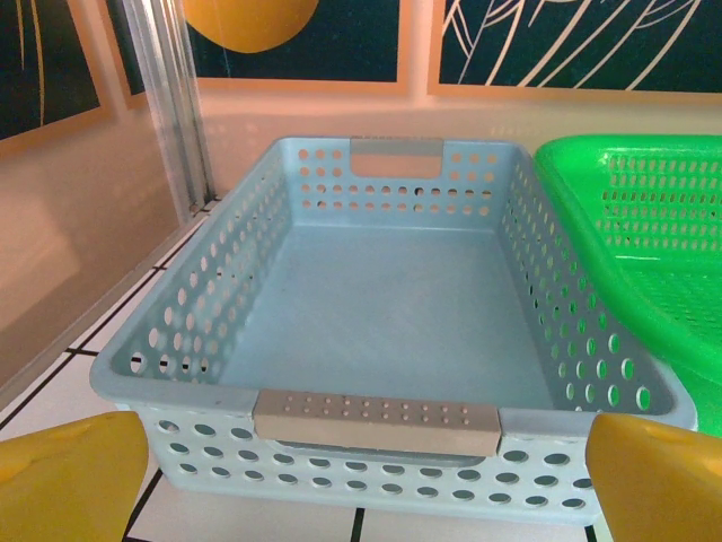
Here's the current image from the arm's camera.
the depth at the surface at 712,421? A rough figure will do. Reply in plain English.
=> The surface at 712,421 appears at a camera distance of 22 centimetres.
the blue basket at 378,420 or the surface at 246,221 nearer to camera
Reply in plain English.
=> Of the blue basket at 378,420 and the surface at 246,221, nearest the camera position is the blue basket at 378,420.
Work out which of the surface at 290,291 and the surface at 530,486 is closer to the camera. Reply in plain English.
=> Checking the surface at 290,291 against the surface at 530,486, the one with less depth is the surface at 530,486.
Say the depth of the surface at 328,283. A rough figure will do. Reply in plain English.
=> Along the camera's viewing axis, the surface at 328,283 is 34 centimetres out.
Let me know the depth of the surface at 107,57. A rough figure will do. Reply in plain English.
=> Looking through the camera, the surface at 107,57 is about 40 centimetres away.
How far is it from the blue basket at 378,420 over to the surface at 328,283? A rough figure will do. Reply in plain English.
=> The segment joining the blue basket at 378,420 and the surface at 328,283 has a length of 20 centimetres.
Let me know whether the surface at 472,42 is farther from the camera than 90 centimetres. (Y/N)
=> N
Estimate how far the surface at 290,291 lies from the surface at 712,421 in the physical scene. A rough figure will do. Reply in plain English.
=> Measured in 3D, the distance from the surface at 712,421 to the surface at 290,291 is 26 centimetres.
